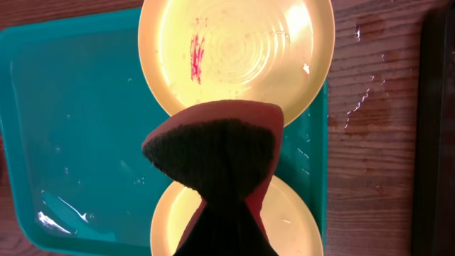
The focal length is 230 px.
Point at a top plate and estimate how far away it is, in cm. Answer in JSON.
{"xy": [228, 49], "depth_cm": 23.5}
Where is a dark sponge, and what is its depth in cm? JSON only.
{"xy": [214, 153], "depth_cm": 8.2}
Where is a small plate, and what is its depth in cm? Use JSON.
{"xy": [289, 223], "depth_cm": 24.5}
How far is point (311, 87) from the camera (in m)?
0.22
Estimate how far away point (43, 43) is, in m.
0.29
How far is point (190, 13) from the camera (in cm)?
23.2
